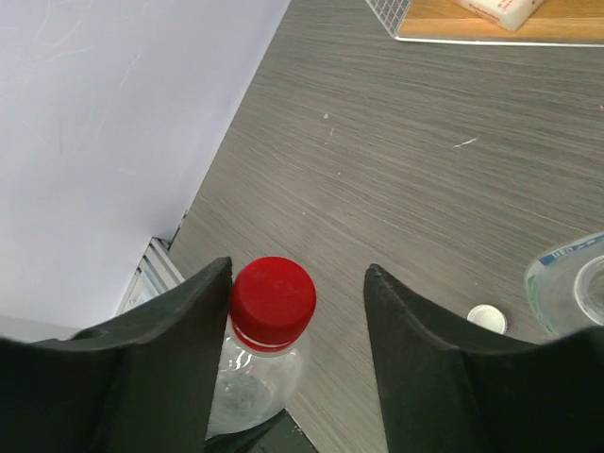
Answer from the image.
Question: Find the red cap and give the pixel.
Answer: (275, 292)

